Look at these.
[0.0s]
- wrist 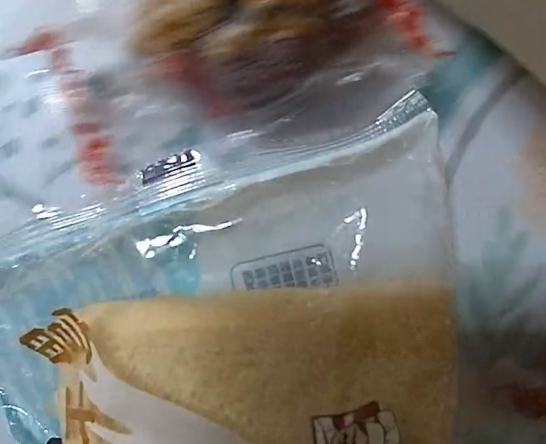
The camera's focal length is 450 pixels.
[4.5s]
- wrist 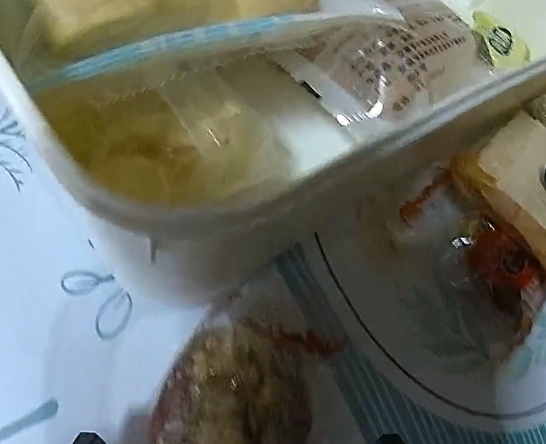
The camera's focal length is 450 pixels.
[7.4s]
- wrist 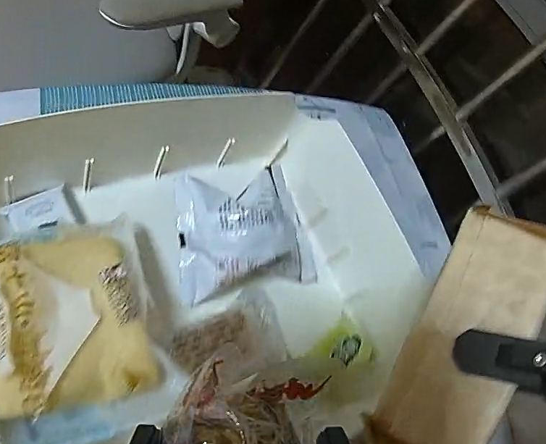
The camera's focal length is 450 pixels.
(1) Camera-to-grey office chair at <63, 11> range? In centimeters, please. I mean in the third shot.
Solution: 68.9 centimeters
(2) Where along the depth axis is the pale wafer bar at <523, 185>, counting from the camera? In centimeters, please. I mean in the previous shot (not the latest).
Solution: 15.4 centimeters
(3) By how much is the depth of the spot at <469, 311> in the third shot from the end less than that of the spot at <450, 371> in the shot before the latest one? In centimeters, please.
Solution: 7.2 centimeters
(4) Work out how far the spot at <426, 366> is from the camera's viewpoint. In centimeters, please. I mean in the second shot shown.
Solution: 15.8 centimeters
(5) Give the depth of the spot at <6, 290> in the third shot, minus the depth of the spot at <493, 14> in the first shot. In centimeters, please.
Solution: 12.3 centimeters
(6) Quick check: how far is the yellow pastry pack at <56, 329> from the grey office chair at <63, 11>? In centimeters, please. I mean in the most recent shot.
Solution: 70.6 centimeters
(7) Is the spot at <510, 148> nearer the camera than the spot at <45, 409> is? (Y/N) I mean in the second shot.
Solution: N
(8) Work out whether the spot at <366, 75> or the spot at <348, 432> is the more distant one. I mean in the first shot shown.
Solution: The spot at <366, 75>
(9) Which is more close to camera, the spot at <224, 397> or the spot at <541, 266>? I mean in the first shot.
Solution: The spot at <224, 397>
